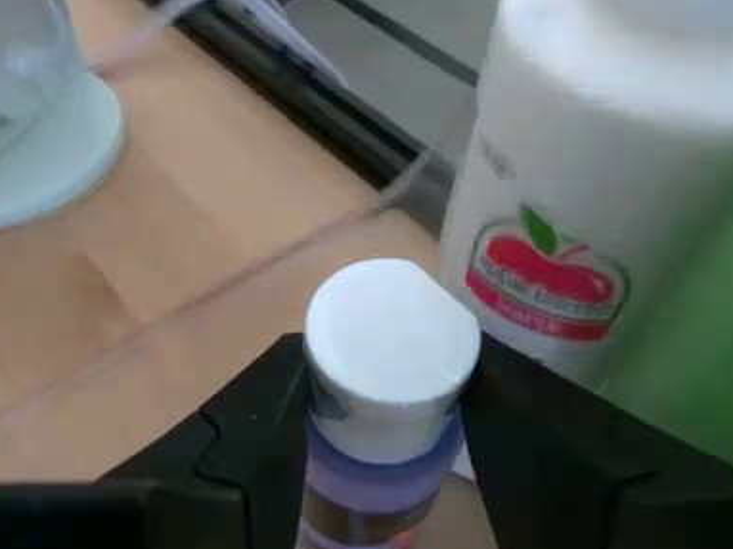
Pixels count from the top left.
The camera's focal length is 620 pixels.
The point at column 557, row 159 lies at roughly 94 millimetres from the camera.
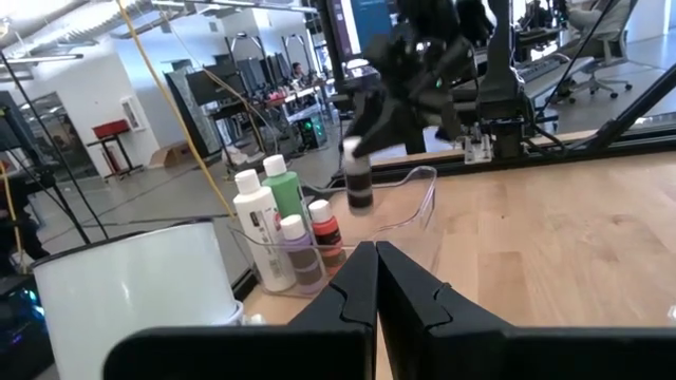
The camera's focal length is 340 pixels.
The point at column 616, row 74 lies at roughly 3920 millimetres from the camera.
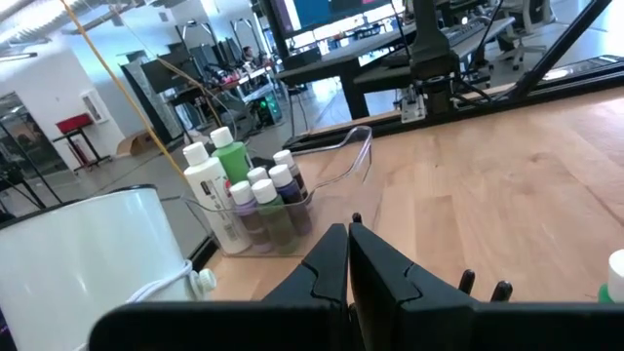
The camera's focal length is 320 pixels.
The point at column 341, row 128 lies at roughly 807 millimetres from the camera.
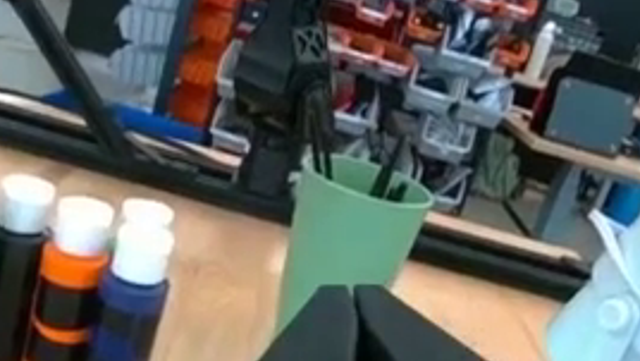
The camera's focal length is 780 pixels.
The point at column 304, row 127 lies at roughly 709 millimetres from the camera.
